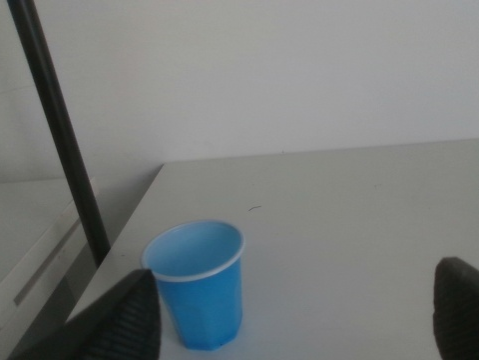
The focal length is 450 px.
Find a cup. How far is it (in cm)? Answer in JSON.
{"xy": [192, 254], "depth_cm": 37.2}
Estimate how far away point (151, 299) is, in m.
0.111
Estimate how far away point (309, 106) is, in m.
0.636
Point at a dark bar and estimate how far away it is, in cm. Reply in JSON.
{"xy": [85, 201], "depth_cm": 48.2}
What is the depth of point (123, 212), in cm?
71.9
